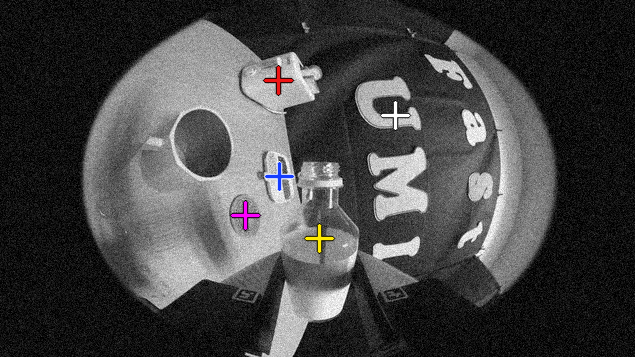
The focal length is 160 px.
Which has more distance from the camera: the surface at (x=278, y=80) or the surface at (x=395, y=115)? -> The surface at (x=395, y=115)
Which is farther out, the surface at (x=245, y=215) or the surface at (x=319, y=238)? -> The surface at (x=245, y=215)
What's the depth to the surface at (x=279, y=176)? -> Approx. 45.1 cm
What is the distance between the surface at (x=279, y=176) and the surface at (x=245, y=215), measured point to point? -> Approx. 18.8 cm
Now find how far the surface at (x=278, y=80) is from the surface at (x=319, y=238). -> Approx. 39.4 cm
